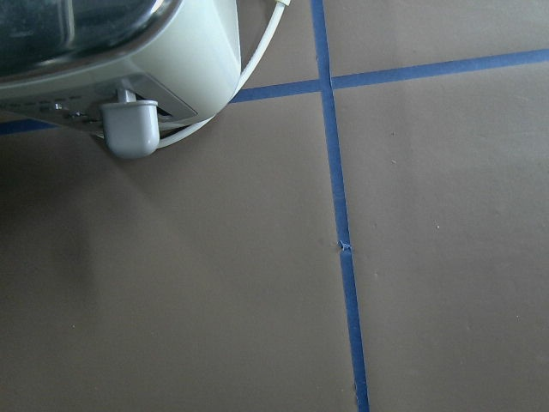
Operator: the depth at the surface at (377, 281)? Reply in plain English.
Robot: I'd say 330 millimetres.
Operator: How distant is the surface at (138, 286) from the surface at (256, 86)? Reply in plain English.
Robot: Around 194 millimetres.
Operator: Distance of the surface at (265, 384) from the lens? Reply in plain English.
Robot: 337 millimetres, roughly.
